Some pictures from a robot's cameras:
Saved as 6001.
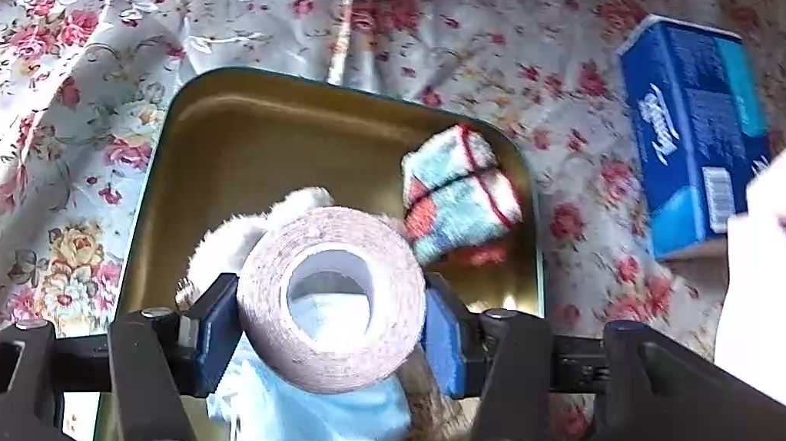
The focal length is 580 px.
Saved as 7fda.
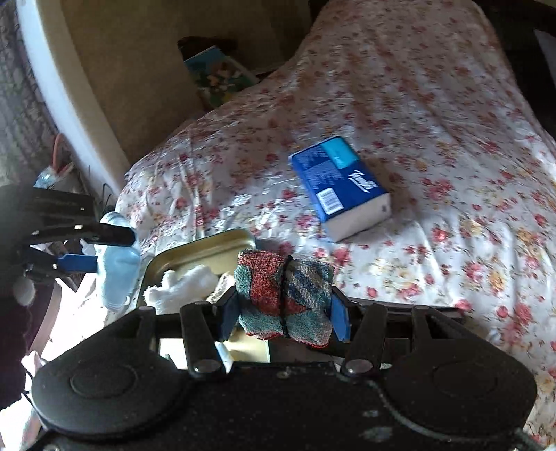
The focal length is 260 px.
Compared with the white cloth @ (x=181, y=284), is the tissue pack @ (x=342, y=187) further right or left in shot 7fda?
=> Right
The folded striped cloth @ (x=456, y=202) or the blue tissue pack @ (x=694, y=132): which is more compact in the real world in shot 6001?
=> The folded striped cloth
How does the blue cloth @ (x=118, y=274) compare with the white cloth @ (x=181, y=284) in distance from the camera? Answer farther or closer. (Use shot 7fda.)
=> Closer
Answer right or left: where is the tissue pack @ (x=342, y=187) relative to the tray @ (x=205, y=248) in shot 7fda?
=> Right
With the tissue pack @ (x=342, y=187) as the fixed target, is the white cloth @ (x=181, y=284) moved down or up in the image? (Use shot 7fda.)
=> Up
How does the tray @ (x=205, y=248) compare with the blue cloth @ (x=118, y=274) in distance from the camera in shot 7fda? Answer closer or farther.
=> Farther
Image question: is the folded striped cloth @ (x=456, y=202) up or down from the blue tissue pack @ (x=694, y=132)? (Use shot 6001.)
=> Down
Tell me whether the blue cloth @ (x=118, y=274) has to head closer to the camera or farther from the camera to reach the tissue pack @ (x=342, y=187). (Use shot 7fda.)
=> Farther
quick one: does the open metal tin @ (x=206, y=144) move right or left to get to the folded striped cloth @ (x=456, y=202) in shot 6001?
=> Right
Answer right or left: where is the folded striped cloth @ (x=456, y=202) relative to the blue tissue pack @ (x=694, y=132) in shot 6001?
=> Left
